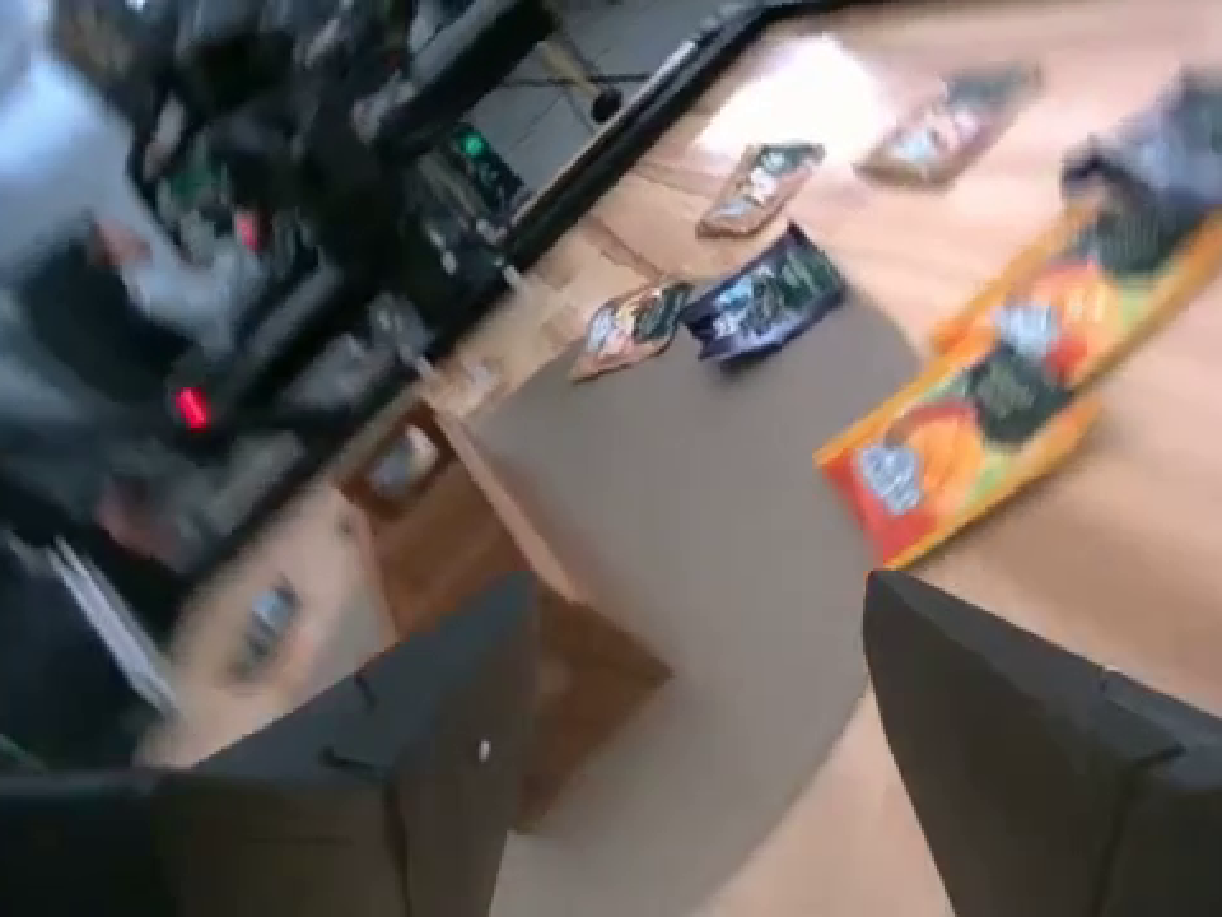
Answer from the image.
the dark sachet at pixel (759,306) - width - 74mm.
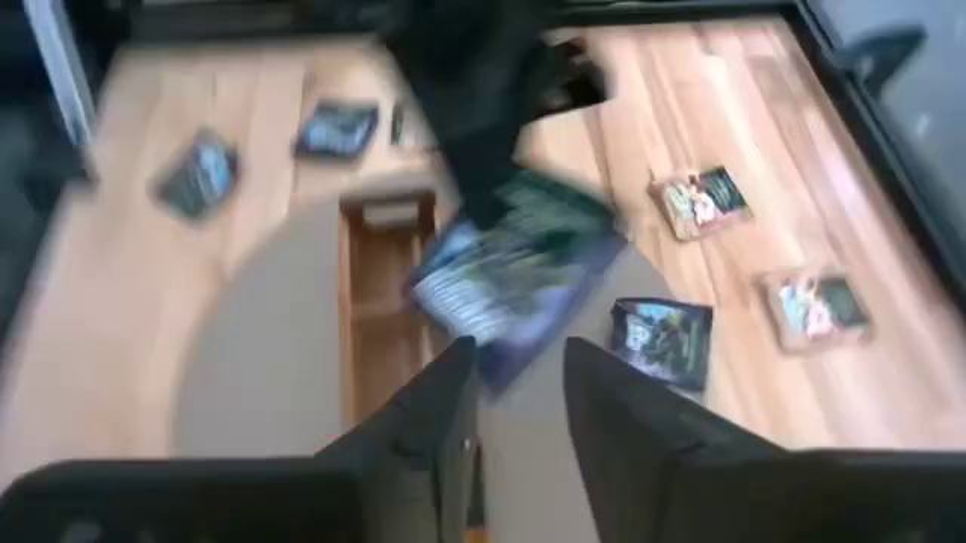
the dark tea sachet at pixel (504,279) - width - 71mm.
